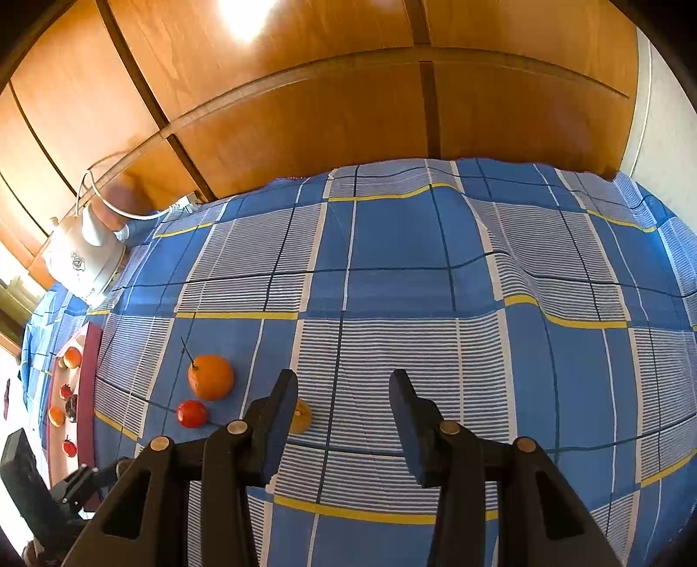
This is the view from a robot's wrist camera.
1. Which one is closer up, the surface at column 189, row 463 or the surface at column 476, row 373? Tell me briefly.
Pretty sure it's the surface at column 189, row 463.
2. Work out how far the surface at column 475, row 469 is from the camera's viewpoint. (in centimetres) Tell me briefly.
It's about 5.6 centimeters away.
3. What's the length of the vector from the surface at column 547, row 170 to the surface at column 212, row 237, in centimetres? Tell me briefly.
Around 49.8 centimeters.
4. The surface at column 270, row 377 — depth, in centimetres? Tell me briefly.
I'd estimate 21.5 centimeters.
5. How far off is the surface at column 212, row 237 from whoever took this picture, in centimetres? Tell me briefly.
About 34.0 centimeters.
